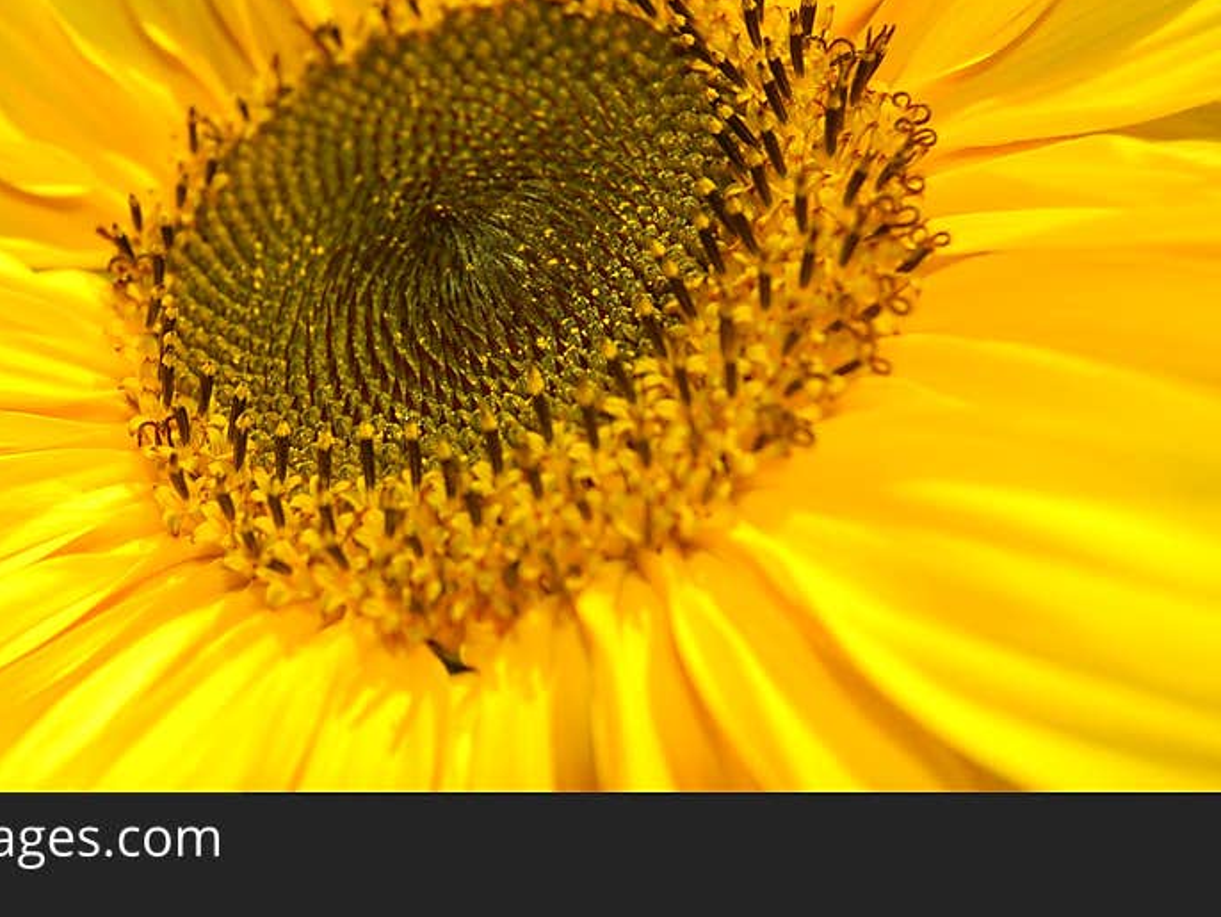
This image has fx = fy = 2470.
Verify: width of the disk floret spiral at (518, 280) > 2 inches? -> yes
